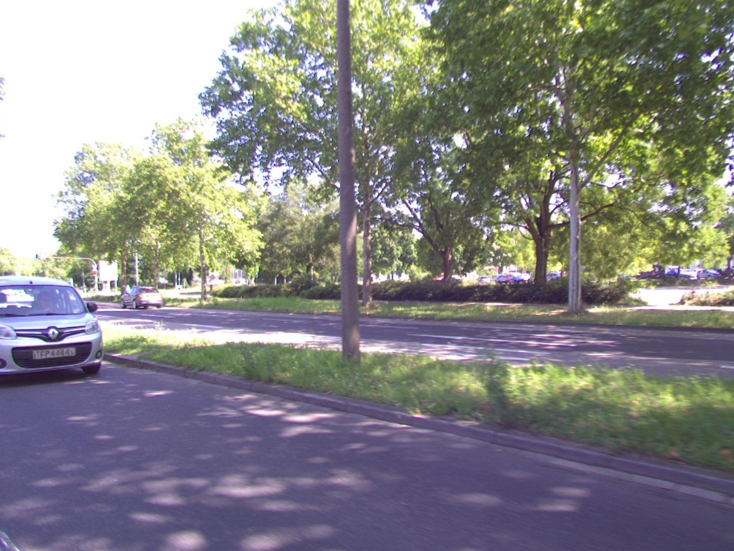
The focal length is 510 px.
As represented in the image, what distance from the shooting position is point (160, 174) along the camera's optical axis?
3723cm

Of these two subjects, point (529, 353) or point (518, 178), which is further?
point (518, 178)

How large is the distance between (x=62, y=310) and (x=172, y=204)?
35622 millimetres

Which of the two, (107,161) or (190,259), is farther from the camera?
(107,161)

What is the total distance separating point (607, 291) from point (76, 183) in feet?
181

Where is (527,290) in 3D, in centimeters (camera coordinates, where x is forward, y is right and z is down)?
(2834, 906, 85)

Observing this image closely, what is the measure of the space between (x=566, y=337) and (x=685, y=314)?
769 centimetres

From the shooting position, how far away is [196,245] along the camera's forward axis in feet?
168

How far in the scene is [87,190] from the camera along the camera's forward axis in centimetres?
5428

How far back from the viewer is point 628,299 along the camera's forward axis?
2494 centimetres

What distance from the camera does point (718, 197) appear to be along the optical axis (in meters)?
22.3

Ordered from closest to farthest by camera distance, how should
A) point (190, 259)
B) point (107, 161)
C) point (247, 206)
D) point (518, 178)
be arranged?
point (518, 178)
point (247, 206)
point (190, 259)
point (107, 161)

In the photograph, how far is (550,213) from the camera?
31.0 metres

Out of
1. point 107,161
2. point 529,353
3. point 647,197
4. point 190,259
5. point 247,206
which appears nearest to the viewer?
point 529,353

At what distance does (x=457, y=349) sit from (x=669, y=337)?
5.50 meters

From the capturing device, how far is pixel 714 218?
22.8 metres

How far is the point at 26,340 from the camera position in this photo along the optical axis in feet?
30.2

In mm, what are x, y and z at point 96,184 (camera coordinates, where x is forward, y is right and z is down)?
(55474, -28601, -9409)

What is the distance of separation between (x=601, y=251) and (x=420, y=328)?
20876mm

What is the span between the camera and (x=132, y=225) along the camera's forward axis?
41.4 m

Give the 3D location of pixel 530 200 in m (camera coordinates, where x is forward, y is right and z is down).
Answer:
(31.29, 10.16, -4.52)

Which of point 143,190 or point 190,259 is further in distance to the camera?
point 190,259

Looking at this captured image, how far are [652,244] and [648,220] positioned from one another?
3.23 m
